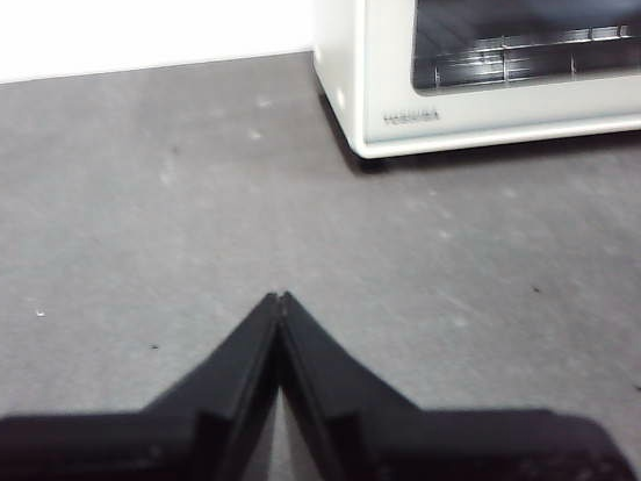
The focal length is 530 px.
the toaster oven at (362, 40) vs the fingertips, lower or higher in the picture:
higher
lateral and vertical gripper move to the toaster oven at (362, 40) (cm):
right: 5.7, up: 5.0
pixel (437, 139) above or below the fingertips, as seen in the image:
above
